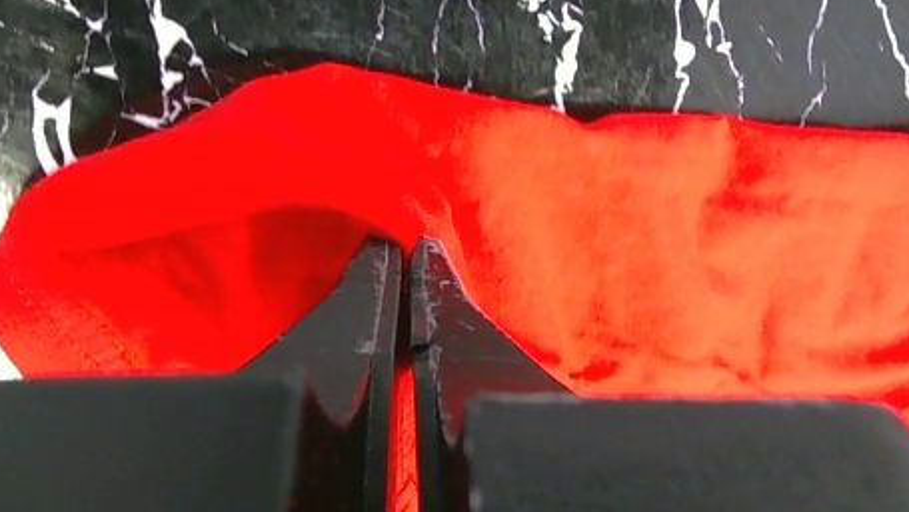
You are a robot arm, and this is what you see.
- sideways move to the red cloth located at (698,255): 8.2 cm to the right.
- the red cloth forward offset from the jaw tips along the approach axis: 4.1 cm.
